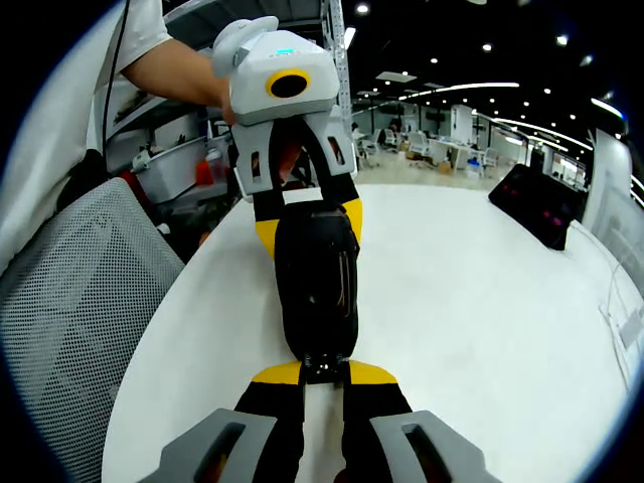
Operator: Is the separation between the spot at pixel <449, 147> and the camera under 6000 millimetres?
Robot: Yes
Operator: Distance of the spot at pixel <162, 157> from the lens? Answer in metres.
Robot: 0.751
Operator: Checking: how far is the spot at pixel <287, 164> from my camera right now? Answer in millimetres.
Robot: 175
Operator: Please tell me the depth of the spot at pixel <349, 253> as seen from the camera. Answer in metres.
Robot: 0.115
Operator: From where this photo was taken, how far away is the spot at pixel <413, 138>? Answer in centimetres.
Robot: 369.8
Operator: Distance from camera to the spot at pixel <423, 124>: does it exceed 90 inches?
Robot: Yes
